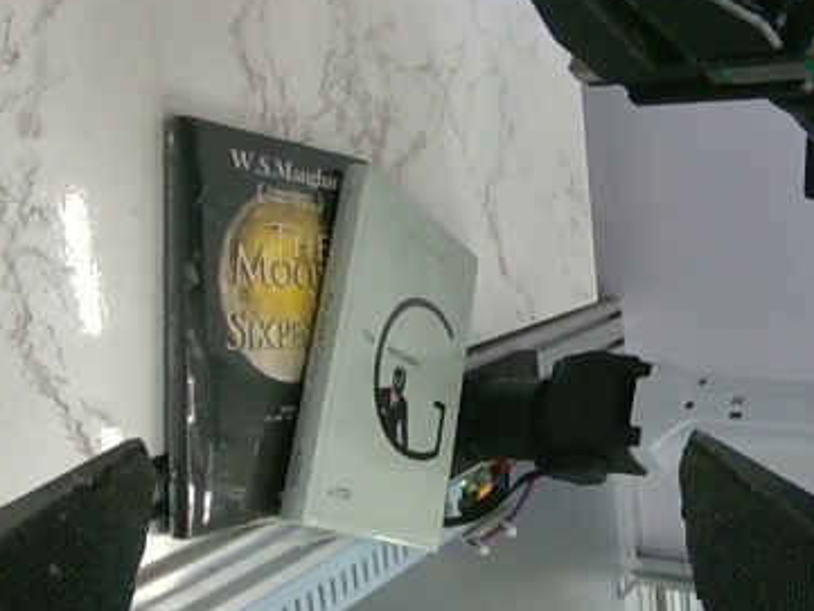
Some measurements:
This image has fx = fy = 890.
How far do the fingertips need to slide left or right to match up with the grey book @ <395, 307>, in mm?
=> Around 13 mm to the left.
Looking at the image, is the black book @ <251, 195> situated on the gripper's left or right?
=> left
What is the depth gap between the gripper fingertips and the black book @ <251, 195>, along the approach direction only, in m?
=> Around 0.286 m forward.
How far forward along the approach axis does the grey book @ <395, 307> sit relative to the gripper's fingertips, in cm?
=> Approximately 28.7 cm.
